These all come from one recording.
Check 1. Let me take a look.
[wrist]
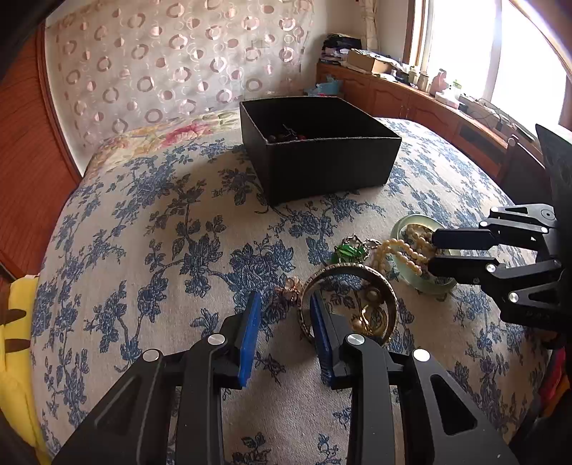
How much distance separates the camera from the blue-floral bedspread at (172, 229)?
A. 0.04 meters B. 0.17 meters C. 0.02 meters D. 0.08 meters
B
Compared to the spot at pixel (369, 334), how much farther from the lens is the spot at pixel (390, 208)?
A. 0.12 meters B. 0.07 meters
B
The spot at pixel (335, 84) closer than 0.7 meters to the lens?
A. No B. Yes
A
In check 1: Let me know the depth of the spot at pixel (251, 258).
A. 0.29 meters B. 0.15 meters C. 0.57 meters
B
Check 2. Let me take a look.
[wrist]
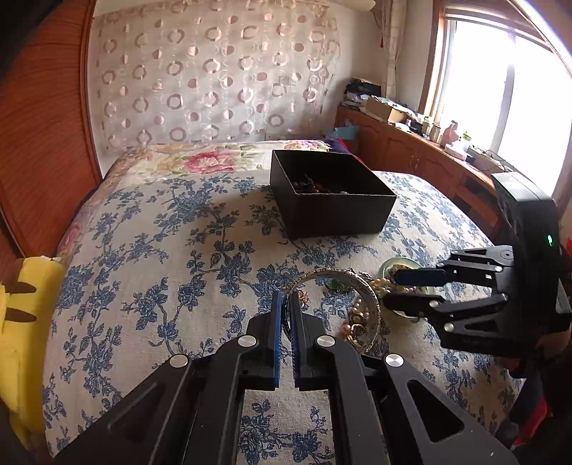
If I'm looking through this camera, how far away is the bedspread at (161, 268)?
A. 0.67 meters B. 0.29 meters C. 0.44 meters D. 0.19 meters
D
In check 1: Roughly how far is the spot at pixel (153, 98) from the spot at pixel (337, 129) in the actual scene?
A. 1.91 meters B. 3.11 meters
A
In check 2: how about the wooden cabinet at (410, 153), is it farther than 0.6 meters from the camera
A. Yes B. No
A
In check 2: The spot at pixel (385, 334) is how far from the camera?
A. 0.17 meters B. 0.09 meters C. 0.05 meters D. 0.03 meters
A
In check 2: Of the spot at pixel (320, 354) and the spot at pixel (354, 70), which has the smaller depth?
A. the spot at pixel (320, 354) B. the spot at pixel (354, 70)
A
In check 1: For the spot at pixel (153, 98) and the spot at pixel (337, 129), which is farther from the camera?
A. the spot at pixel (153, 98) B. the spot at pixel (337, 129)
A
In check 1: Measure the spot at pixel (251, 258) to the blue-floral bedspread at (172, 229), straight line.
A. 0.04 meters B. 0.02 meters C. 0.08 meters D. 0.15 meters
C
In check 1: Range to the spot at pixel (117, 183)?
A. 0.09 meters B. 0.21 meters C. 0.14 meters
B
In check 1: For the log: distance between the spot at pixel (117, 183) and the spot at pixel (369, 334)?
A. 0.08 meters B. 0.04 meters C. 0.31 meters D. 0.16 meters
C
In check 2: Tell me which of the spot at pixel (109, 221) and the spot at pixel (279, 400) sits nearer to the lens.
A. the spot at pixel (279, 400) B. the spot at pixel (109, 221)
A
